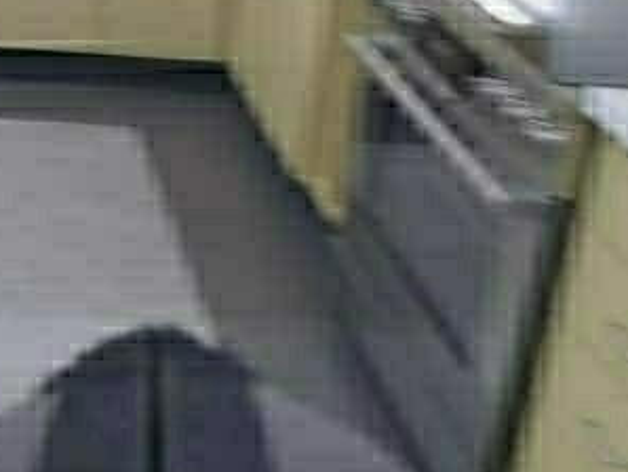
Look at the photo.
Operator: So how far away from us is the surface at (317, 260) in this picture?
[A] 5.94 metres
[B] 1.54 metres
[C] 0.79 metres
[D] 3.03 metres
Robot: [D] 3.03 metres
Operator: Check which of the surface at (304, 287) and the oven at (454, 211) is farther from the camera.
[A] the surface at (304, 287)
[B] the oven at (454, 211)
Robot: [A] the surface at (304, 287)
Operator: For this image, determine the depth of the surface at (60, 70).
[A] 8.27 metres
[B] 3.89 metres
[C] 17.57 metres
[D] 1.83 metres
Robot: [B] 3.89 metres
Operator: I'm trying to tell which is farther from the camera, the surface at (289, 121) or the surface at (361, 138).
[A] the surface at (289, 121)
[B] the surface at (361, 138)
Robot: [A] the surface at (289, 121)
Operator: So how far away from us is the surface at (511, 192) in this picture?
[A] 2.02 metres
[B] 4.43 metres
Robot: [A] 2.02 metres
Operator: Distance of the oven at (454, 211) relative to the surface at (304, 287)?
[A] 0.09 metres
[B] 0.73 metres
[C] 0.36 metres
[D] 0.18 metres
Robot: [B] 0.73 metres
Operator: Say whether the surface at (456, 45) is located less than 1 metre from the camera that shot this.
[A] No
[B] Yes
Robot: [A] No
